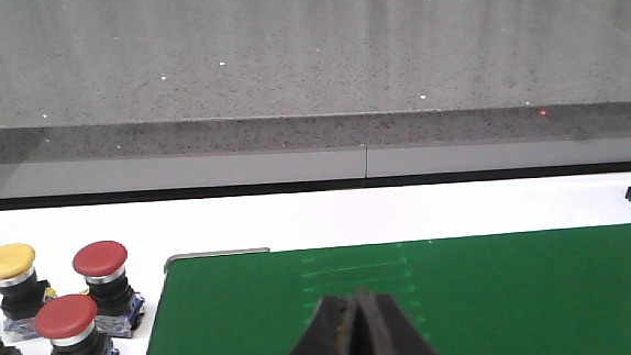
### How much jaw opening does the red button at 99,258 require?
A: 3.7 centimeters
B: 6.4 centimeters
A

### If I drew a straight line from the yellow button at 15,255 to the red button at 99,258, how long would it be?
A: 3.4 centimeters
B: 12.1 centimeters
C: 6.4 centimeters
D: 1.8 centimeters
C

